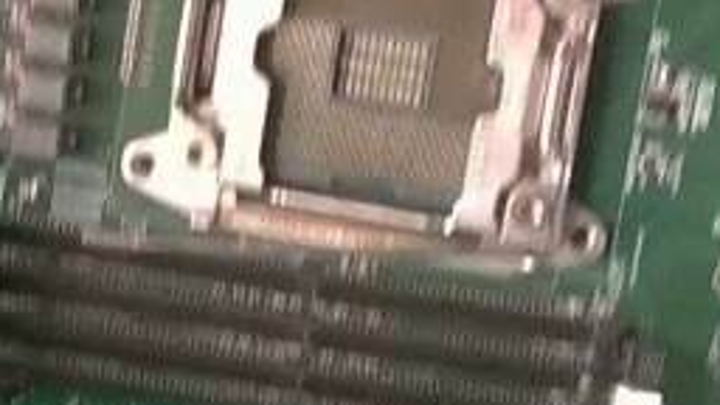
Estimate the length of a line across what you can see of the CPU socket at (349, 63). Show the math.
Real span: about 8.4 cm
Edges: (178, 39), (584, 98)
Span in the image = sqrt((584 - 178)^2 + (98 - 39)^2) = 410 px
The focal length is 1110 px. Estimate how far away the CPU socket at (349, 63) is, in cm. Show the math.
Depth = focal length * real span / span in the image = 1110 * 8.4 / 410 = 22.7 cm
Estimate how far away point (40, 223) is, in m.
0.24
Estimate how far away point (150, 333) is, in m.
0.24
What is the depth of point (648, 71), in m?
0.23
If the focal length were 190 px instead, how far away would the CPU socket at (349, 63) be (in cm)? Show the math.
Depth = focal length * real span / span in the image = 190 * 8.4 / 410 = 3.9 cm
